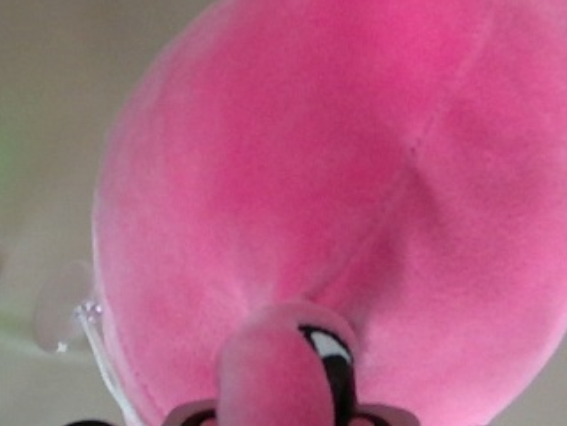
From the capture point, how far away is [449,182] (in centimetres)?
15.0

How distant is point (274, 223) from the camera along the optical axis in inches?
5.82

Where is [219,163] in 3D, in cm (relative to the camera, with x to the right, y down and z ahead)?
(-1.4, -1.1, 15.1)

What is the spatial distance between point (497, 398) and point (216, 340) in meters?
0.068

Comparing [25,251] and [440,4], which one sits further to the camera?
[25,251]

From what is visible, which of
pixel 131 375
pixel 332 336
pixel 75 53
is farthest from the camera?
pixel 75 53

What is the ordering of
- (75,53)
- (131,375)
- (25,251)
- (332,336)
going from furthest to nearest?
(25,251), (75,53), (131,375), (332,336)

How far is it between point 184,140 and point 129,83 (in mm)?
456

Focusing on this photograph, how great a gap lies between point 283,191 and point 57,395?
1.008 m

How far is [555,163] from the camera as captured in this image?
0.155 m

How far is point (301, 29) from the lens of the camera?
5.96 inches

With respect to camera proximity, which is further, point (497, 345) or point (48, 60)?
point (48, 60)

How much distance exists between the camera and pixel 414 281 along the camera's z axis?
149 millimetres

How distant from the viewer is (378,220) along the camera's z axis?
14.6 centimetres

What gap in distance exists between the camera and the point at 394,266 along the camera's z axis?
0.148m

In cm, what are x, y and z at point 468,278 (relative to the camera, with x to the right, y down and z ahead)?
(4.2, 1.5, 15.2)

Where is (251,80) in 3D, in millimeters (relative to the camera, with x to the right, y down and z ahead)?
(-7, -29, 150)

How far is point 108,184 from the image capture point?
0.170 m

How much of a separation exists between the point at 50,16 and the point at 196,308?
0.470 metres

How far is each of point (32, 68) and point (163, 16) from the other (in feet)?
0.468

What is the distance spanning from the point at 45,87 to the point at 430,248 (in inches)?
20.99

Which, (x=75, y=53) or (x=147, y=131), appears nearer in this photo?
(x=147, y=131)

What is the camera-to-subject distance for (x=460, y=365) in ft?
0.507
